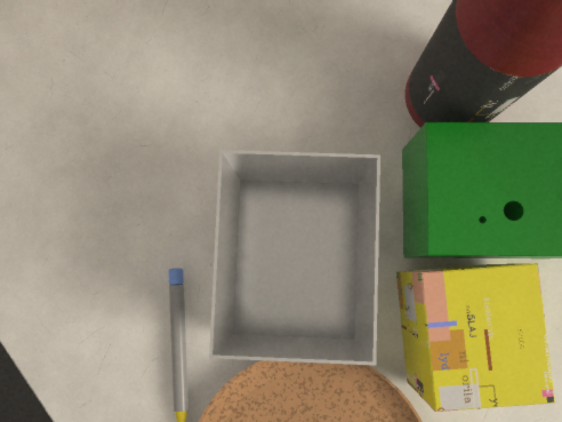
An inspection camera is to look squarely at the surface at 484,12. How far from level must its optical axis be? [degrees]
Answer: 26
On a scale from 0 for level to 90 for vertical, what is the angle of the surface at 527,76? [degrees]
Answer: 90
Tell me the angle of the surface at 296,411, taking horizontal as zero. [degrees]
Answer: 0
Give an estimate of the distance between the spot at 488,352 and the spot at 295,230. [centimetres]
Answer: 15.7
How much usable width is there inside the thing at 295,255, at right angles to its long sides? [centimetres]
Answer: 9.0
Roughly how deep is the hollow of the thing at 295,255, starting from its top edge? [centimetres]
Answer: 9.3
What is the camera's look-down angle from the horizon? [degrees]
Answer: 83
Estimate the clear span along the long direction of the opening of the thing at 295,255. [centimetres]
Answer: 11.5
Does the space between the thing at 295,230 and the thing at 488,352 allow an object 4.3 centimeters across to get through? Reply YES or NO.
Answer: NO
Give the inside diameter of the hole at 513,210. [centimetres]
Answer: 1.2
